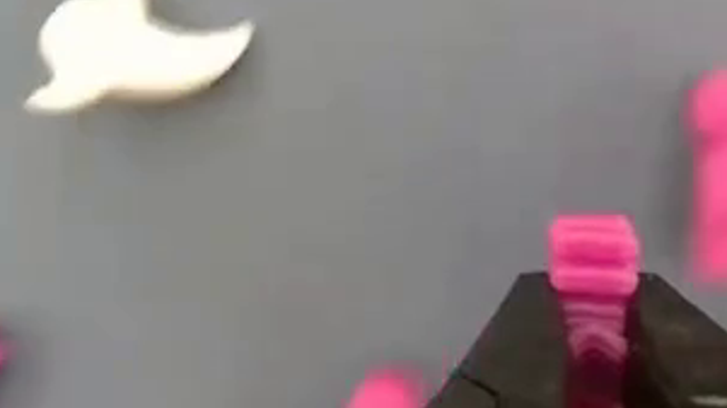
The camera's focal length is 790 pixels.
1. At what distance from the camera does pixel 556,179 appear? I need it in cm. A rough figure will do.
14
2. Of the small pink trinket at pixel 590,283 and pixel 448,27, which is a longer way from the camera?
pixel 448,27
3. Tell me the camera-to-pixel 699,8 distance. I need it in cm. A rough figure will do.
13
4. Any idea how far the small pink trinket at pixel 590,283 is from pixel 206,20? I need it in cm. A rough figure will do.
9
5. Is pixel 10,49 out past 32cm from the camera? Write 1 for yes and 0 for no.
0
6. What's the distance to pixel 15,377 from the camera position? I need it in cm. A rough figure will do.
16
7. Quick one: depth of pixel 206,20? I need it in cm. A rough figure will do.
15
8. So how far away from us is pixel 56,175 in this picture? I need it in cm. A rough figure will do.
16
